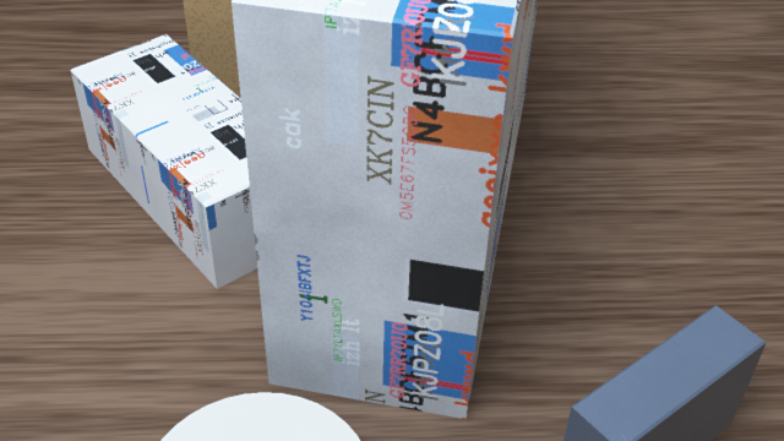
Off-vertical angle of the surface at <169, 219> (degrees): 0
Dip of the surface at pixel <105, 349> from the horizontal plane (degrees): 0
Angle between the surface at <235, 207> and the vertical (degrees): 0
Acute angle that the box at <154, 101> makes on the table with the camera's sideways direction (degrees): 51
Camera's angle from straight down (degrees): 47
